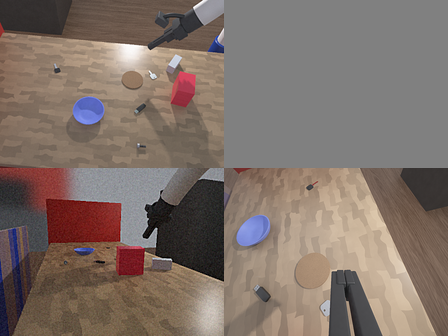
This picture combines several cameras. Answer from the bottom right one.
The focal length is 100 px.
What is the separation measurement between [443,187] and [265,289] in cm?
148.8

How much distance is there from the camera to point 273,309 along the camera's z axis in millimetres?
215

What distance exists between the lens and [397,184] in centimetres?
134.4

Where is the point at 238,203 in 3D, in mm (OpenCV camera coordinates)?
(-403, -199, 398)

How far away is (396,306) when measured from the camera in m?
0.177

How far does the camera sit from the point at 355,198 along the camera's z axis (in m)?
0.292

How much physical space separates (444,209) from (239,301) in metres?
1.784

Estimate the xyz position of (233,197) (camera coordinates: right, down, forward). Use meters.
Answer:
(-0.450, -0.241, 0.423)

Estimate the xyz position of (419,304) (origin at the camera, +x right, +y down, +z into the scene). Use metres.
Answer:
(0.149, 0.093, 0.172)

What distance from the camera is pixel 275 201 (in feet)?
1.174

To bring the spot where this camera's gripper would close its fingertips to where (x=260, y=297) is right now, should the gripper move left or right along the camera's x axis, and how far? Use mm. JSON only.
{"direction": "left", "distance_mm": 183}

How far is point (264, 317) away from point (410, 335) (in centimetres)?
28.4

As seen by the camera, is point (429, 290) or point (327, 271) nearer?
point (327, 271)

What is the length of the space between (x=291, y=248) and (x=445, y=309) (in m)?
1.223

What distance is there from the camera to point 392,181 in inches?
54.21

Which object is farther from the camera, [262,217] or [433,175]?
[433,175]

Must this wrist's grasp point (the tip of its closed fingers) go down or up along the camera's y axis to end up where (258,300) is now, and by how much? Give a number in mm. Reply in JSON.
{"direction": "down", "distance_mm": 87}

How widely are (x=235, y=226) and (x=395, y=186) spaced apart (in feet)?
5.694

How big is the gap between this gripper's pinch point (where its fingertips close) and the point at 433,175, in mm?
1482

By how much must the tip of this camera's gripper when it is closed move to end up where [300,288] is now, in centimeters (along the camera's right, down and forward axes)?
(-9.1, 5.6, 11.6)

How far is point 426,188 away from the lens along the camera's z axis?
1.049m

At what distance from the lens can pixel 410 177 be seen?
1.213 m

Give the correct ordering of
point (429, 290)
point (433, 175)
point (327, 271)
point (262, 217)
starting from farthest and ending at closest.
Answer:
1. point (433, 175)
2. point (429, 290)
3. point (262, 217)
4. point (327, 271)

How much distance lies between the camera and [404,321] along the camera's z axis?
167 mm

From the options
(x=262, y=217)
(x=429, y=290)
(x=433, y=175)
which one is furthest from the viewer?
(x=433, y=175)

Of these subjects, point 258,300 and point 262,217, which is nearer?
point 258,300

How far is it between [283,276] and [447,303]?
4.037 ft
